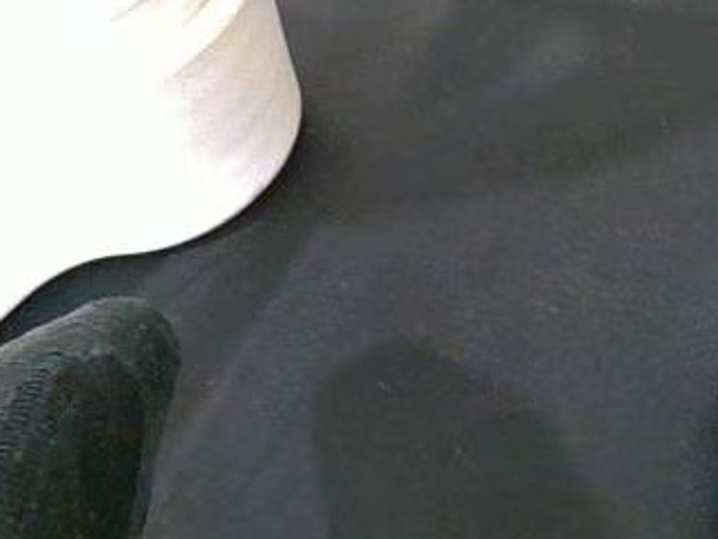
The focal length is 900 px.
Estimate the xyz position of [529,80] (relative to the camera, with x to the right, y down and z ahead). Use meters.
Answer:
(0.041, -0.045, 0.212)

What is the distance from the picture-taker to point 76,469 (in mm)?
75

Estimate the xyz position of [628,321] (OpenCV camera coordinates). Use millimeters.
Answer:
(50, 10, 167)

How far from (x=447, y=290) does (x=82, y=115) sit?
76mm

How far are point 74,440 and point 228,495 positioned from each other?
0.091 m

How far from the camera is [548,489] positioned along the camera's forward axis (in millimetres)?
152

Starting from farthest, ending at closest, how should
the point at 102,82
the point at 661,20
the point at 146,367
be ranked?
1. the point at 661,20
2. the point at 102,82
3. the point at 146,367

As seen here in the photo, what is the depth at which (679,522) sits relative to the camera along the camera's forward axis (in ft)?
0.472

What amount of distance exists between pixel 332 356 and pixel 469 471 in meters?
0.036

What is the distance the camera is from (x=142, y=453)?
88 mm

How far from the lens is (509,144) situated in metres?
0.200

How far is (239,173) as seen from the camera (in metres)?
0.188

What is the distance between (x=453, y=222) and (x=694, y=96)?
0.208 ft

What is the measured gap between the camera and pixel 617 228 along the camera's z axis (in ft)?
0.589

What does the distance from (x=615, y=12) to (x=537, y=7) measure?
2.0cm

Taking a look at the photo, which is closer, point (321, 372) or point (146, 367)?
point (146, 367)

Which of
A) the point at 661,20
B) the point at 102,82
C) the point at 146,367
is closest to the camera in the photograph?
the point at 146,367

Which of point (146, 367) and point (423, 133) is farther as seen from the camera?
point (423, 133)

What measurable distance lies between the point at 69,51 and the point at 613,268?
0.349 ft

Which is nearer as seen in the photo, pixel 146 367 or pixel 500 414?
pixel 146 367

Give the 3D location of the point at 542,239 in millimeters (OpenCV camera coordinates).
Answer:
(37, -6, 182)

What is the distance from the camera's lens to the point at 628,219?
0.180m

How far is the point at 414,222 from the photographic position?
0.629 ft
